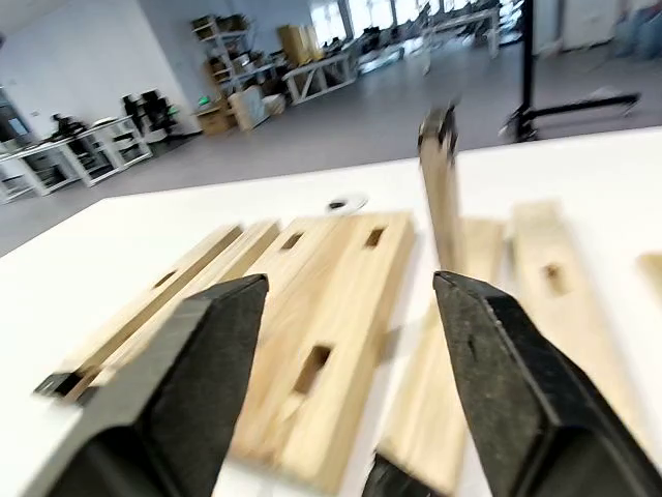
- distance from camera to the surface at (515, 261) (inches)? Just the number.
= 9.0
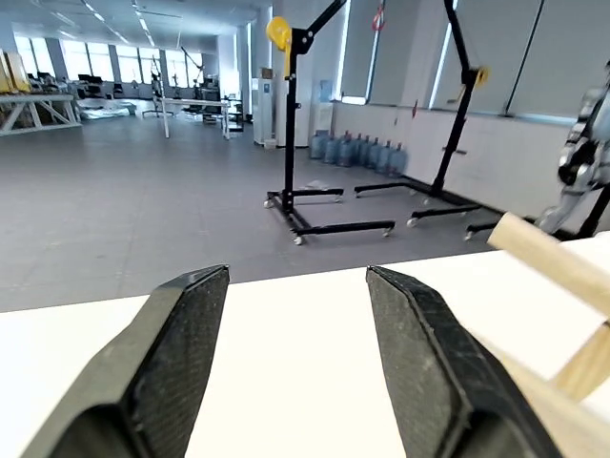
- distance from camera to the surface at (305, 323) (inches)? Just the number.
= 15.5
